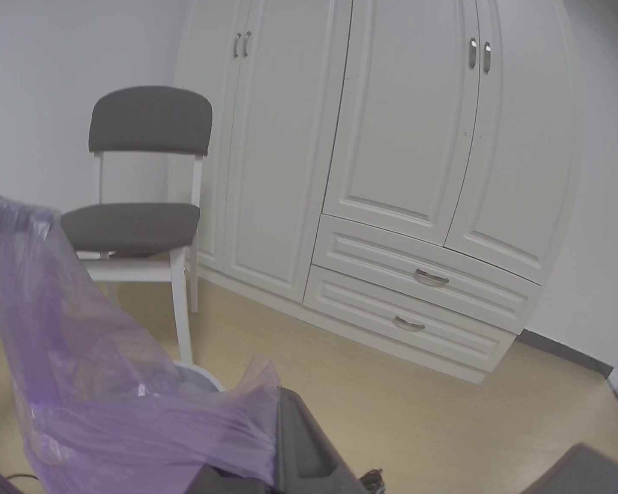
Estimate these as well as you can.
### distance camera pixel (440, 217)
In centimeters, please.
That's 63.6 cm.

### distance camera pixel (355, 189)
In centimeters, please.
That's 70.3 cm.

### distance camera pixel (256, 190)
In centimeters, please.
That's 81.7 cm.

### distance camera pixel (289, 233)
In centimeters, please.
That's 81.5 cm.

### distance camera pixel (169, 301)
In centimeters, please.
That's 81.2 cm.

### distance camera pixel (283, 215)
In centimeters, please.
That's 80.6 cm.

